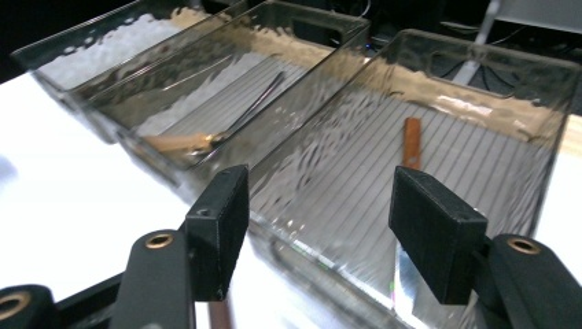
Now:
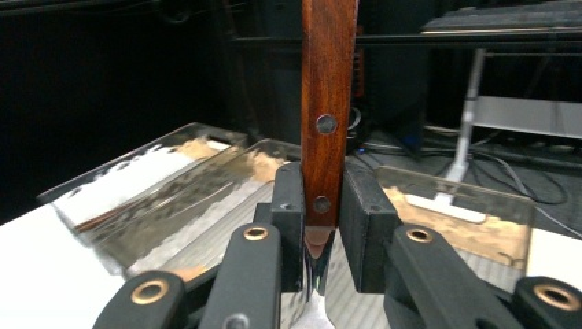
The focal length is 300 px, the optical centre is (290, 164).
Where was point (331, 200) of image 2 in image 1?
moved
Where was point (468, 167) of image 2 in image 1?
[478, 69]
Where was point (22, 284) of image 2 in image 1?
[17, 148]
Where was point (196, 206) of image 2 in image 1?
[195, 76]
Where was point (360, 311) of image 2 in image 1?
[367, 179]
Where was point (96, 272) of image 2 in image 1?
[92, 139]
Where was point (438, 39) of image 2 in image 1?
out of view
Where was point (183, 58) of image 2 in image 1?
out of view
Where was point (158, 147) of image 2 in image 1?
[144, 9]
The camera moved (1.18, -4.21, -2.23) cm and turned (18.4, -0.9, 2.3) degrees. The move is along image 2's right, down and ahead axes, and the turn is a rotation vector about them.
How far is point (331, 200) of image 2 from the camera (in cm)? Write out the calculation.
In image 1: it moved, so can't triangulate
Estimated depth: about 9.3 cm
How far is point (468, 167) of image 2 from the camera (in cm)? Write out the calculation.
In image 1: (478, 69)
Lens distortion: small
Without the rotation = (478, 69) rotated by (-18.4, 0.9, -2.3) degrees = (473, 161)
Disparity in y = 161 - 167 = -6 px, too small to triangulate
Estimated depth: about 155.6 cm
